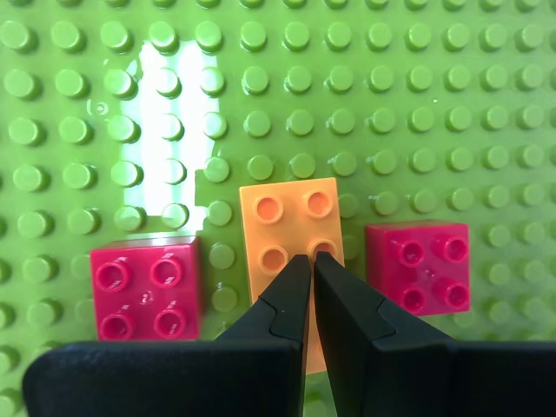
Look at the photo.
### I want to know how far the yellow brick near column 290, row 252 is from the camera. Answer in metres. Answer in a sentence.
Along the camera's viewing axis, the yellow brick near column 290, row 252 is 0.11 m out.

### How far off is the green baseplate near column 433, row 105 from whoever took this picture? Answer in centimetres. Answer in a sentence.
The range from the camera to the green baseplate near column 433, row 105 is 12 cm.

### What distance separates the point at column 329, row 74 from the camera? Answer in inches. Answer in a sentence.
The camera is separated from the point at column 329, row 74 by 5 in.

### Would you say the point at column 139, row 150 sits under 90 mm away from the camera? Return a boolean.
False

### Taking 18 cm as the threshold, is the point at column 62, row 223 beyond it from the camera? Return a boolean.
False

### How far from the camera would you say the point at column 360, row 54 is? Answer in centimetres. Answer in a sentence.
From the lens, the point at column 360, row 54 is about 12 cm away.

